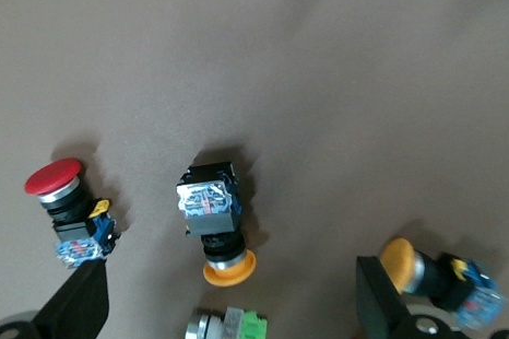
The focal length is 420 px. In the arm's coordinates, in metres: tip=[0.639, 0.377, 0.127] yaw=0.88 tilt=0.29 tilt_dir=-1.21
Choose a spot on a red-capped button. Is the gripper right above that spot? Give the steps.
Red-capped button: pixel (55, 175)
Spot straight below the gripper: (270, 131)
Offset right in the image ≈ -0.145 m
Offset up in the image ≈ -0.027 m
Image right, in the arm's axes = (cos(yaw), sin(yaw)) = (cos(0.88), sin(0.88)) = (0.637, 0.771)
Image up, in the arm's axes = (-sin(yaw), cos(yaw)) = (-0.771, 0.637)
Move = offset right * image right + offset up * image up = -0.145 * (0.637, 0.771) + (-0.027) * (-0.771, 0.637) = (-0.072, -0.129) m
Goal = tip + move = (0.639, 0.377) + (-0.072, -0.129) = (0.567, 0.248) m
Distance to move = sqrt((-0.072)^2 + (-0.129)^2) = 0.148 m
Lined up (within 0.02 m)? 0.148 >= 0.02, so no
